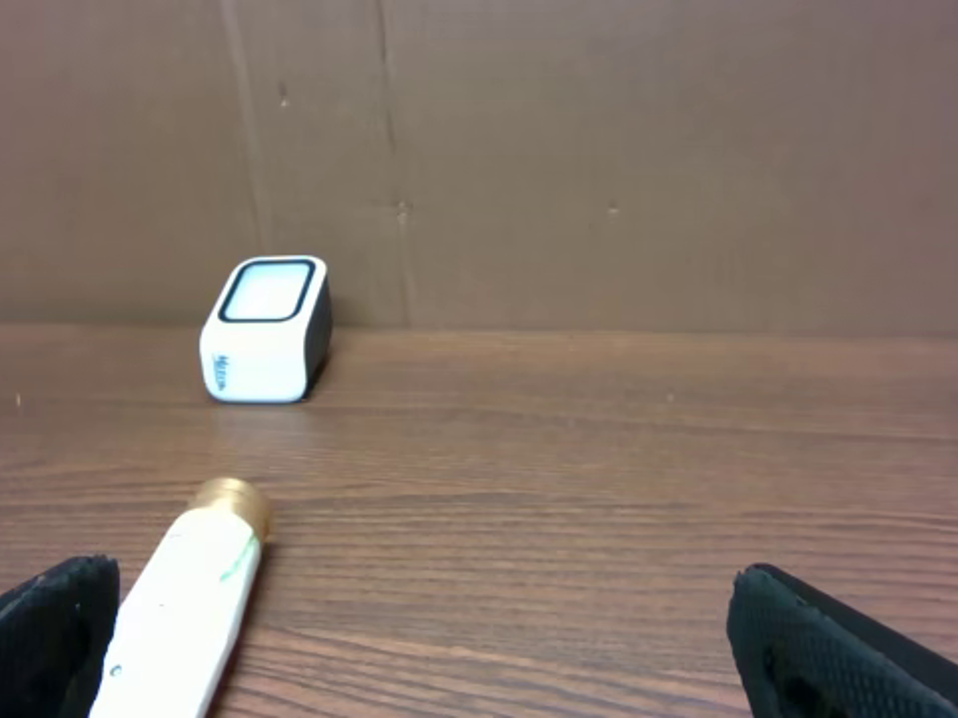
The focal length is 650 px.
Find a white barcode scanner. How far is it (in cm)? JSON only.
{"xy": [266, 330], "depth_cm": 52.3}
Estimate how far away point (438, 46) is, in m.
0.551
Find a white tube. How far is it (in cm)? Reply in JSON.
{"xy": [186, 599], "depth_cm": 29.9}
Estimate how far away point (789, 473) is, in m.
0.408
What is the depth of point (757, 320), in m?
0.592
